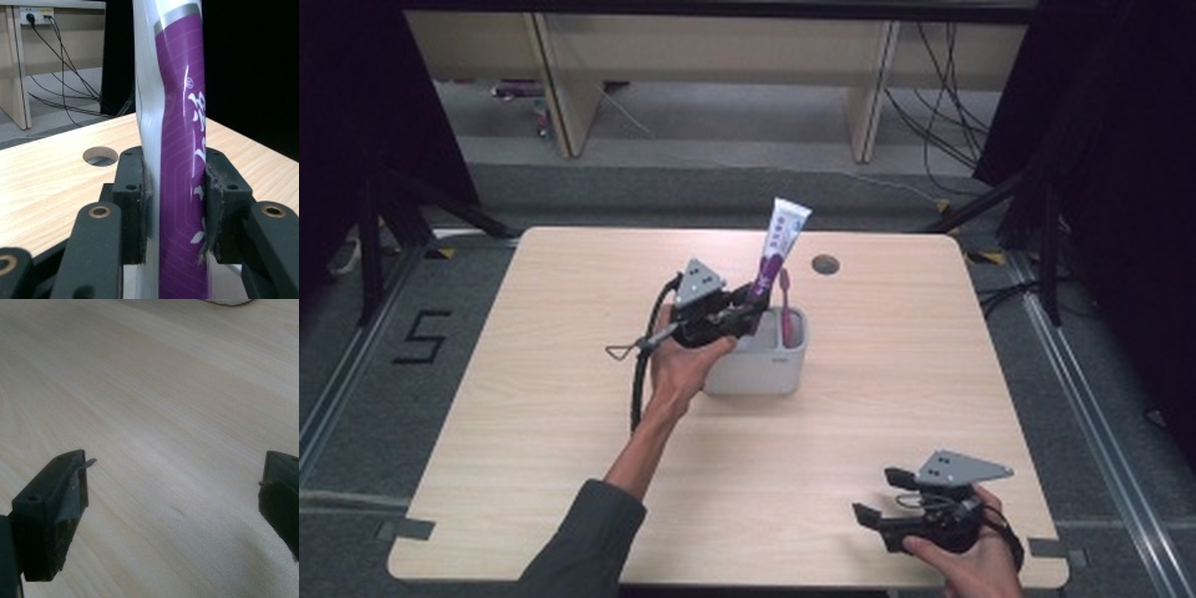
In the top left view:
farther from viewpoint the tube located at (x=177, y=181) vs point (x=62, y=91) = point (x=62, y=91)
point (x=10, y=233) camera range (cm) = 25
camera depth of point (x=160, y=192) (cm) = 8
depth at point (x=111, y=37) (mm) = 1401
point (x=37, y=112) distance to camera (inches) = 73
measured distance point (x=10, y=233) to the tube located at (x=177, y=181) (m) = 0.23
